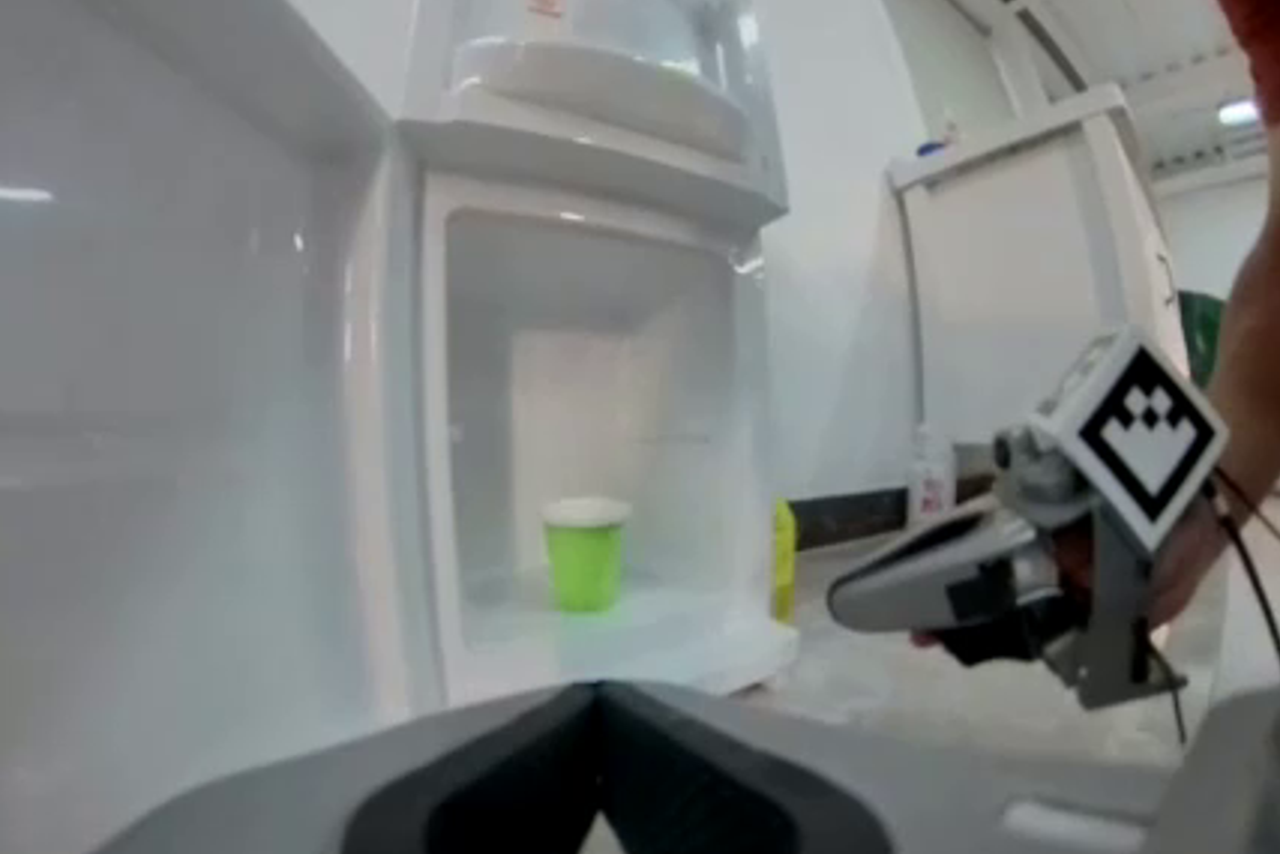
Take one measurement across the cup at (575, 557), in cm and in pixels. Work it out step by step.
Physical size ≈ 5.6 cm
Endpoints: (547, 557), (622, 557)
Apparent size = 622 - 547 = 75 px
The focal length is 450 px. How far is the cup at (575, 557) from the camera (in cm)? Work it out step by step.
Distance from the camera = focal length · physical size / apparent size = 450 · 5.6 / 75 = 33.6 cm
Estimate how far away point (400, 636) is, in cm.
21.4
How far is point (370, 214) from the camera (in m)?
0.21
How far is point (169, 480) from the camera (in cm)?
12.5
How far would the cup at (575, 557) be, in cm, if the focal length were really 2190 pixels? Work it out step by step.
Distance from the camera = focal length · physical size / apparent size = 2190 · 5.6 / 75 = 163.5 cm
